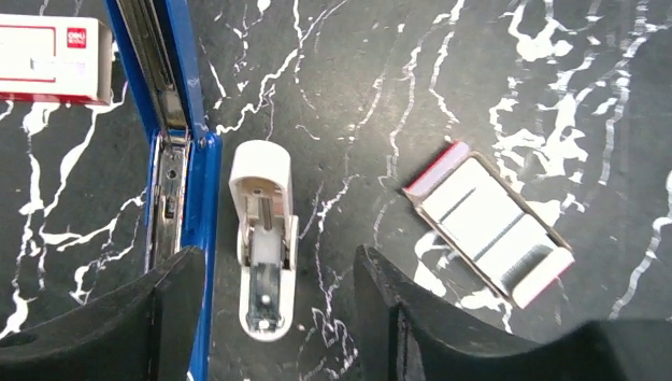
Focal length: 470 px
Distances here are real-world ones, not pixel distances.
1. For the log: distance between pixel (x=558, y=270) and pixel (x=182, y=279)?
18.6 cm.
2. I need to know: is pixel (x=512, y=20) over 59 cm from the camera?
No.
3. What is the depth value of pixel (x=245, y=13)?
23.1 cm.
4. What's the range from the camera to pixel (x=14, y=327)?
23.8 cm.
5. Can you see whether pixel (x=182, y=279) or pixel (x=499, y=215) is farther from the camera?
Pixel (x=499, y=215).
